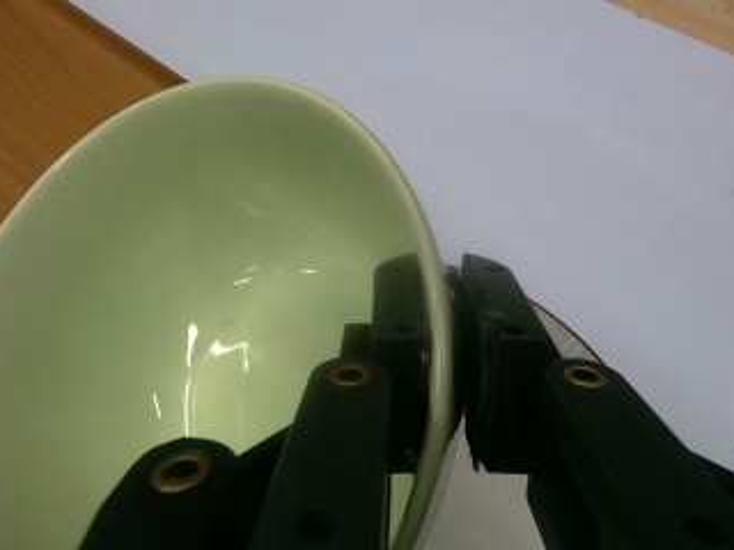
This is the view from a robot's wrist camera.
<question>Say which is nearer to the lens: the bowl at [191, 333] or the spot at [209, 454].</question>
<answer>spot at [209, 454]</answer>
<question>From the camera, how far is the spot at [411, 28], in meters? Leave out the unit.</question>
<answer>0.313</answer>
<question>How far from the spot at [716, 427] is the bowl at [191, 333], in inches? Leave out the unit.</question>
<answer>8.1</answer>
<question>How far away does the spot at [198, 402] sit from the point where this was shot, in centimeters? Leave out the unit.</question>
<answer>17.6</answer>
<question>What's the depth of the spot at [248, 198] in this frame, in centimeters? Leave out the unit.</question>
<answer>16.7</answer>
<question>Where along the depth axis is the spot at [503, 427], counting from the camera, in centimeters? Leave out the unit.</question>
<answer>7.5</answer>
